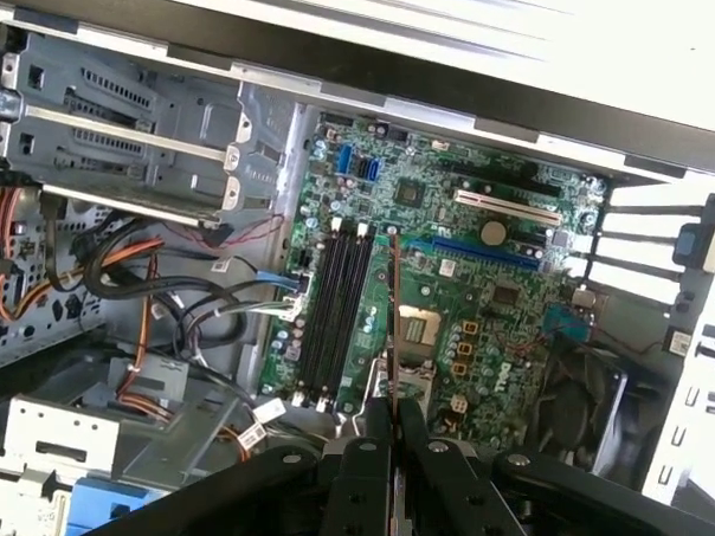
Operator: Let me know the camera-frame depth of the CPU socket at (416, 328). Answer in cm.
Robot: 39.4 centimetres.
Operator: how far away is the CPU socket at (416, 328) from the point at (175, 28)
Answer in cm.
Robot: 27.5 centimetres.
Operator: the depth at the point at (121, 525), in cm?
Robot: 7.9 centimetres.
